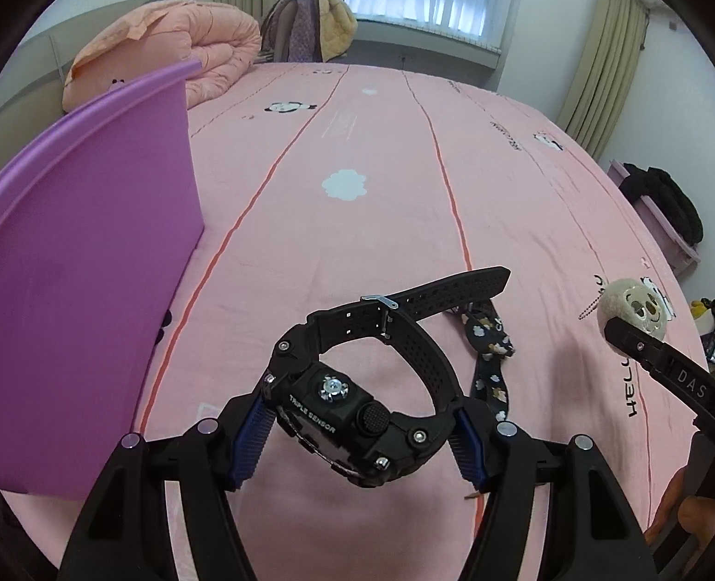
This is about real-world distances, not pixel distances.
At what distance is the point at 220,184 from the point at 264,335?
24.8cm

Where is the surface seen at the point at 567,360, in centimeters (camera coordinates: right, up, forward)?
(20.2, -6.6, 21.0)

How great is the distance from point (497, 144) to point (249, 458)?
695 millimetres

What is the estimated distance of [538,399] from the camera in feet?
0.615

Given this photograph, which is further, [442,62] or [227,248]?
[442,62]

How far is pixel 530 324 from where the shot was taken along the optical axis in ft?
0.765

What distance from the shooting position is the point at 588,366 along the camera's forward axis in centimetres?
20.6

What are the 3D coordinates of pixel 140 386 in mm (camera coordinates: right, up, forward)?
(-170, -73, 164)

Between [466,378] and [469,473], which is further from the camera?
[466,378]

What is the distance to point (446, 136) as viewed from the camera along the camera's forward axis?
1.655ft

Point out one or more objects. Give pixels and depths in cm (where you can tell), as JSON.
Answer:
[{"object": "black digital watch", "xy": [354, 406], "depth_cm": 6.9}, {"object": "purple bin", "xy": [81, 291]}, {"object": "black patterned lanyard", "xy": [490, 351], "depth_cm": 19.4}, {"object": "pink bedsheet", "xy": [358, 221], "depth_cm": 30.1}]

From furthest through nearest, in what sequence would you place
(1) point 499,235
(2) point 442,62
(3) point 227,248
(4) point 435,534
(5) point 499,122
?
(2) point 442,62 → (5) point 499,122 → (1) point 499,235 → (3) point 227,248 → (4) point 435,534

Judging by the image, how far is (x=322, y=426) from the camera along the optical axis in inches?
2.72

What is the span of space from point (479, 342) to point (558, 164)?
0.636 metres

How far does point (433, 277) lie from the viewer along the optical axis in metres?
0.260

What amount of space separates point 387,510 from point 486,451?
0.397 feet

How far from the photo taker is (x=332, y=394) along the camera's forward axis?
0.232 ft

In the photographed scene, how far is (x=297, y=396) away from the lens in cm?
7.2
